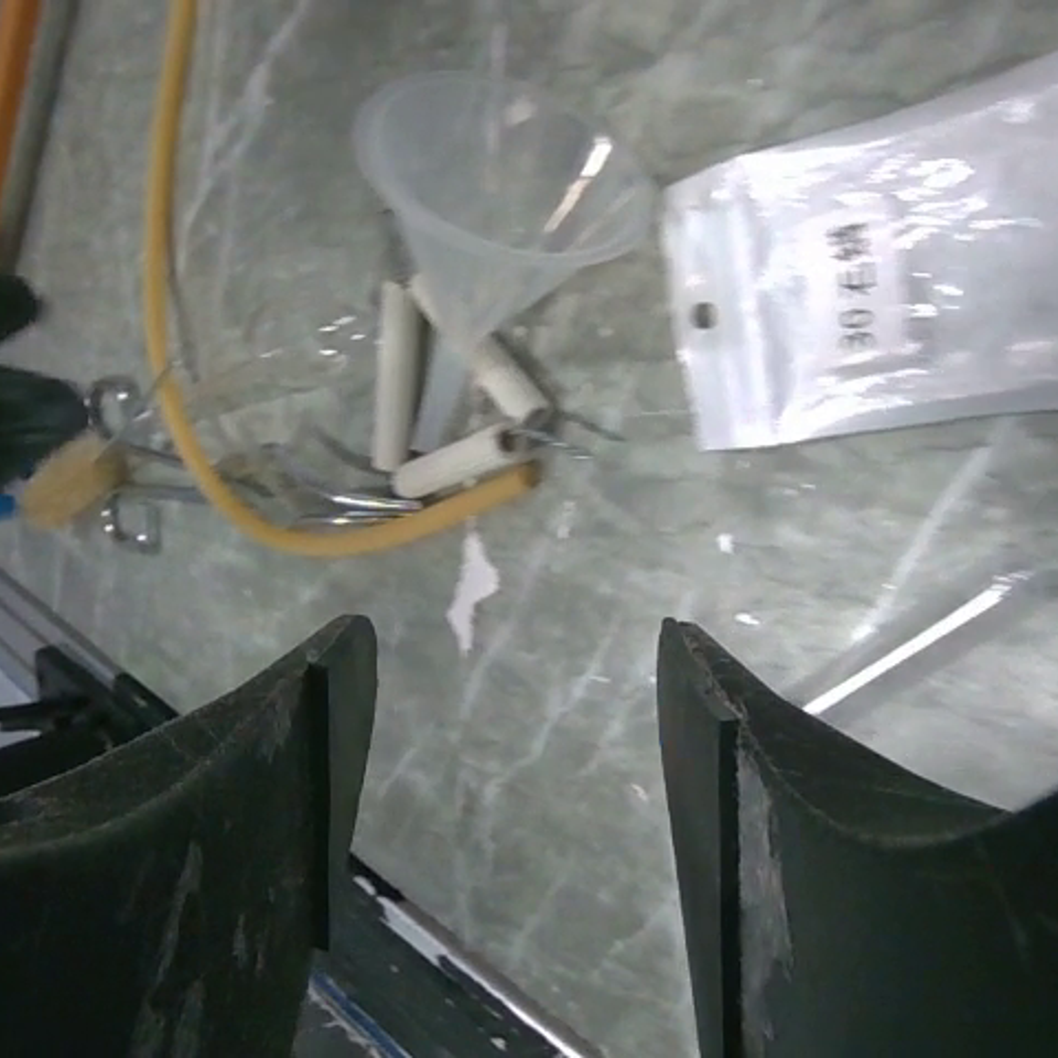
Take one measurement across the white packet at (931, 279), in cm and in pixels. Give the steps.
True span ≈ 5.7 cm
Opposite edges: (912, 109), (947, 420)
Span in pixels = √((947 − 912)² + (420 − 109)²) = 313 px
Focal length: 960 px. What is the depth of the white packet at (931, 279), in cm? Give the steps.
Depth = focal length × true span ÷ span in pixels = 960 × 5.7 ÷ 313 = 17.5 cm
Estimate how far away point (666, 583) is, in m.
0.231
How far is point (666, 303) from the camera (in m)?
0.217
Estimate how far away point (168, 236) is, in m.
0.366
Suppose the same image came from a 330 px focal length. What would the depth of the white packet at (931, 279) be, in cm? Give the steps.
Depth = focal length × true span ÷ span in pixels = 330 × 5.7 ÷ 313 = 6.0 cm
